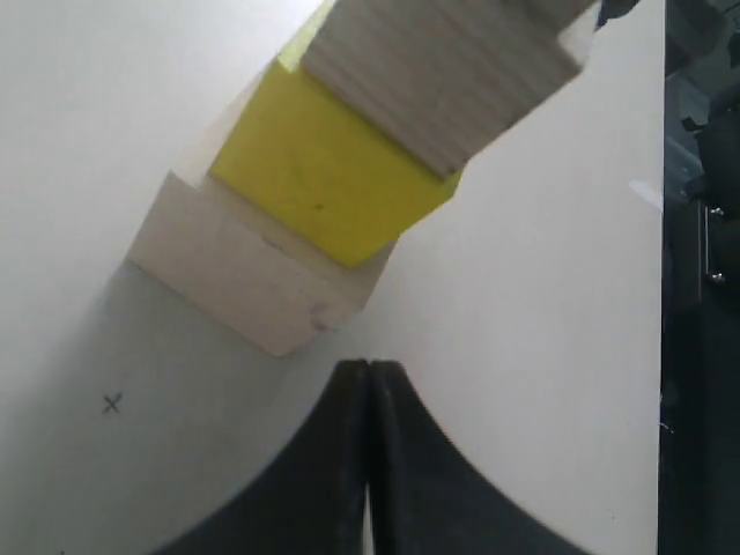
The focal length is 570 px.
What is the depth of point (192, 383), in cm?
23.8
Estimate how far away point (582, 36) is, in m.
0.12
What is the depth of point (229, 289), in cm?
22.4
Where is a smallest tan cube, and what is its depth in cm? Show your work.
Position in the image: (204, 239)
Edges: (181, 164), (346, 317)
Span in pixels = sqrt((346 - 181)^2 + (317 - 164)^2) = 225 px
True span ≈ 7.7 cm
Depth = focal length * true span / span in pixels = 570 * 7.7 / 225 = 19.5 cm
